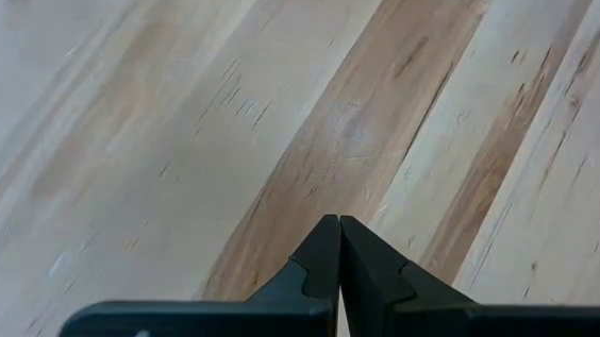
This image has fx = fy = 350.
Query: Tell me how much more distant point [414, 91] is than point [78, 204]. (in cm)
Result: Taking point [78, 204] as the reference, point [414, 91] is farther away by 2.2 cm.
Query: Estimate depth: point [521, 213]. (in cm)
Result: In this image, the depth of point [521, 213] is roughly 14.7 cm.
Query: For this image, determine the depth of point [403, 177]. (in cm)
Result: Point [403, 177] appears at a camera distance of 14.3 cm.
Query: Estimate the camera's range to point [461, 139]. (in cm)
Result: The distance between the camera and point [461, 139] comes out to 14.8 cm.
